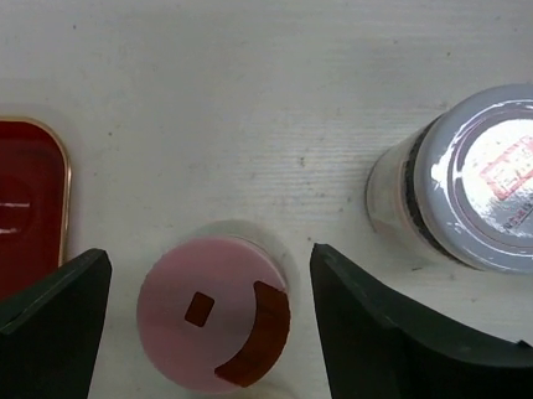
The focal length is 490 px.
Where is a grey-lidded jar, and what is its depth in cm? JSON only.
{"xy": [505, 185], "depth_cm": 15.2}
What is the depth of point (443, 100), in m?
0.25
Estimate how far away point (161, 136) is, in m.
0.26
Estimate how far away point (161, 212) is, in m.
0.26
